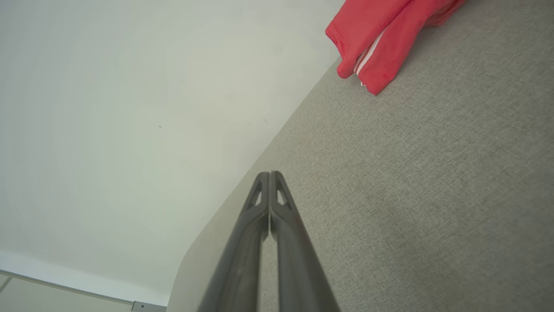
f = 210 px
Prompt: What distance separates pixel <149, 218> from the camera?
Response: 31.0 inches from the camera.

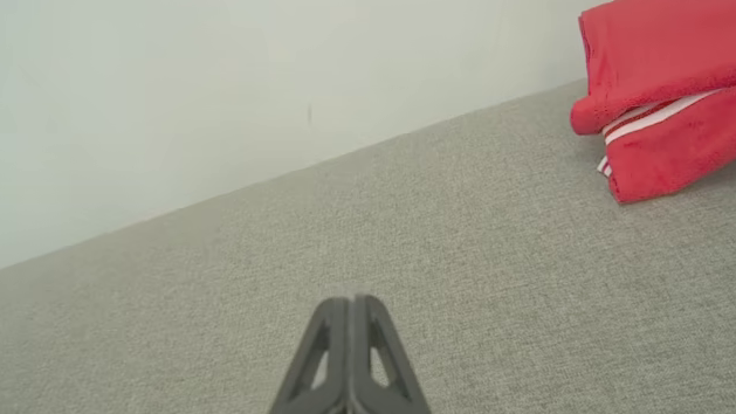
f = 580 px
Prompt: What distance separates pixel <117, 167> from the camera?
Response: 27.1 inches from the camera.

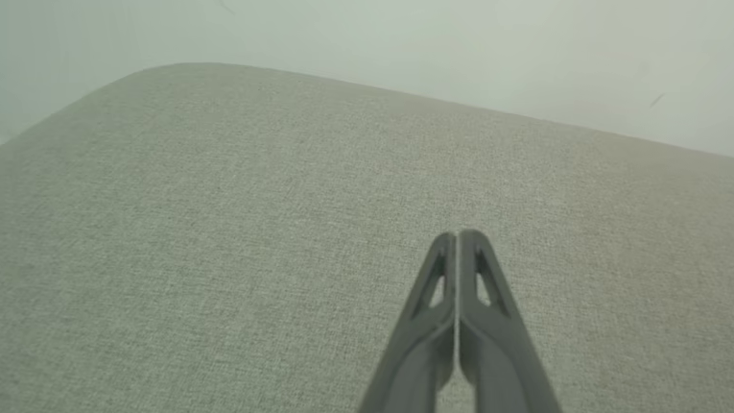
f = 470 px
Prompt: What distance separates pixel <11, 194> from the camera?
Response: 12.2 inches from the camera.

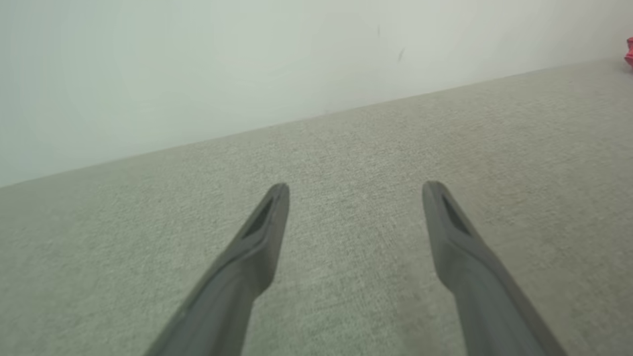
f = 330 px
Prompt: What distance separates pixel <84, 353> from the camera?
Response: 5.3 inches from the camera.

